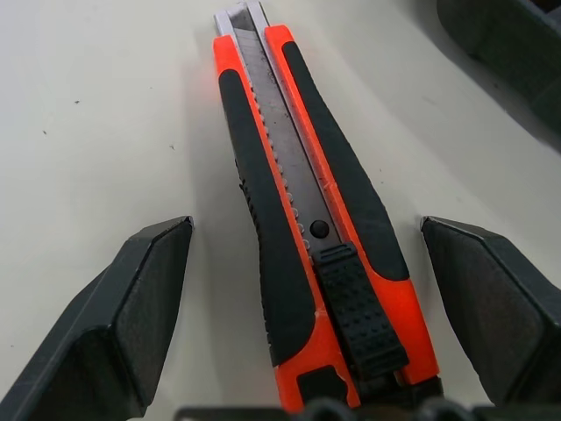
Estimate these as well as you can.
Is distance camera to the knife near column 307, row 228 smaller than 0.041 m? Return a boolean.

False

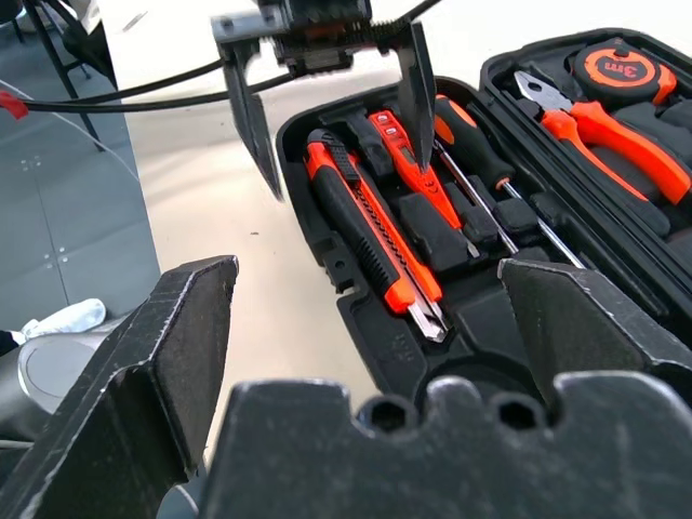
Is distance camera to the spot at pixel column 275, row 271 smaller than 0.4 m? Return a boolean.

True

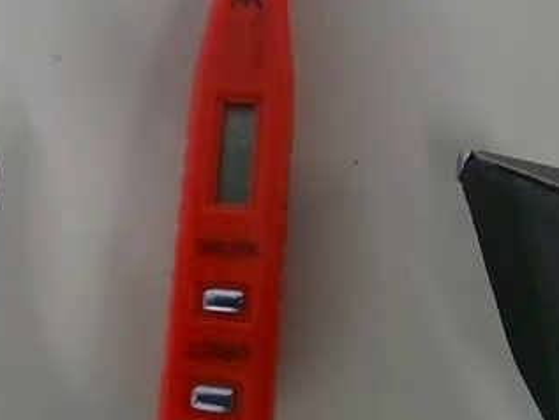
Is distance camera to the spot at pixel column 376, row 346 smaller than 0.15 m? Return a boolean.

True

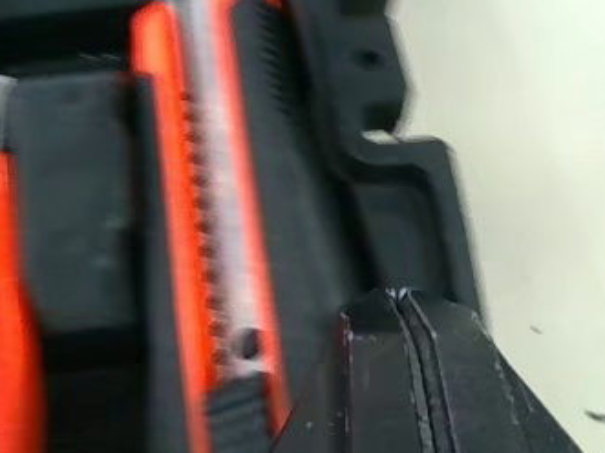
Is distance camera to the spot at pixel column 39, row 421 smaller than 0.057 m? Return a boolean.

False

